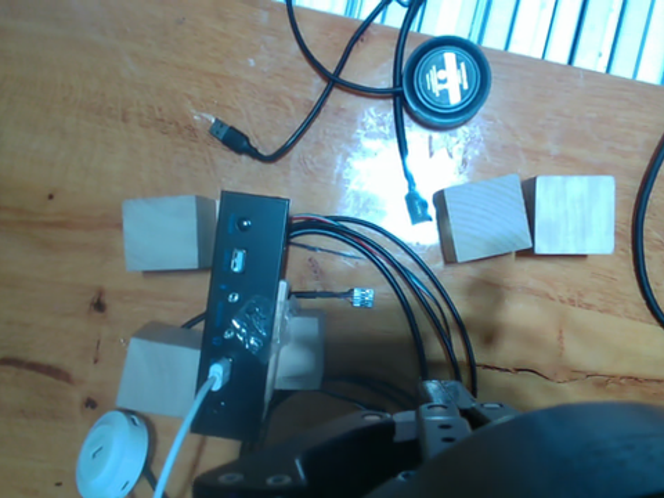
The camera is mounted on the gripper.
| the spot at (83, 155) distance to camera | 18.2 inches. |
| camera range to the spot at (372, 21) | 17.7 inches. |
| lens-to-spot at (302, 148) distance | 17.8 inches. |
